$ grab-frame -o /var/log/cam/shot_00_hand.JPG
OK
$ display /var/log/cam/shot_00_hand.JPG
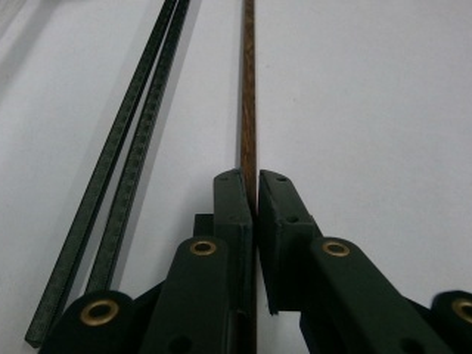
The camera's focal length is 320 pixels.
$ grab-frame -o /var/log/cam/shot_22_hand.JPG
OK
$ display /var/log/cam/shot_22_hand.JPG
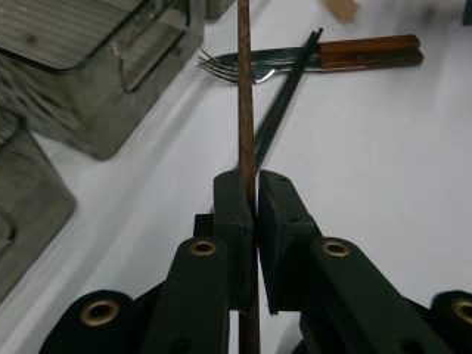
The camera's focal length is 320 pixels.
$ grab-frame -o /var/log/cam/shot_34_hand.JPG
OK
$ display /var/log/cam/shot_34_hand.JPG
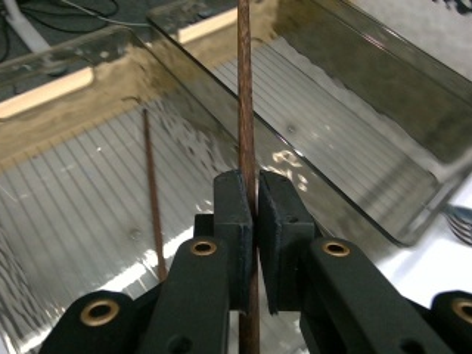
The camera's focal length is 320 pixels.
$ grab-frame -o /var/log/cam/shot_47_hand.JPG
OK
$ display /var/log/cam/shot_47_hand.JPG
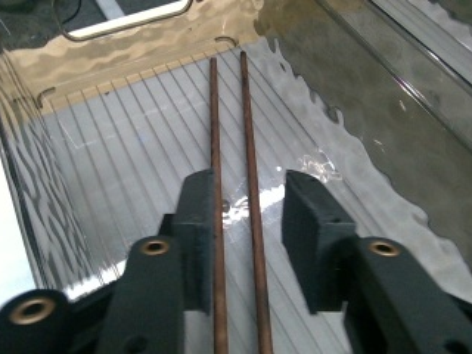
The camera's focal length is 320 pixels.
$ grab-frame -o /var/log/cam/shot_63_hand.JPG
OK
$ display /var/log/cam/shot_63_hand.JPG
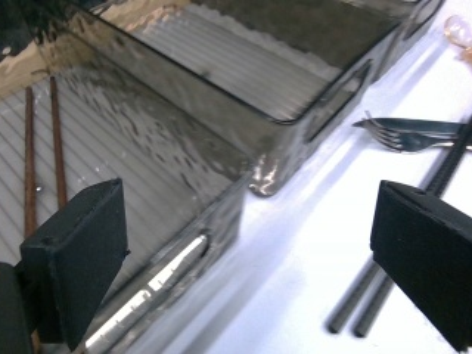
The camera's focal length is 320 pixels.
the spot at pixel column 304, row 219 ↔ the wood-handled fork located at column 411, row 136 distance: 5.0 inches
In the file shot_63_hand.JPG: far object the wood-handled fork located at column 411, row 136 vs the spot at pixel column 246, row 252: the wood-handled fork located at column 411, row 136
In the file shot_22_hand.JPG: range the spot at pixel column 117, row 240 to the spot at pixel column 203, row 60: 6.5 inches
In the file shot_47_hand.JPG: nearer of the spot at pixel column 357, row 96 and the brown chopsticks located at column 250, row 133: the spot at pixel column 357, row 96
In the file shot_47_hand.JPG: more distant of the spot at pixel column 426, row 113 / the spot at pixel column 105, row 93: the spot at pixel column 105, row 93
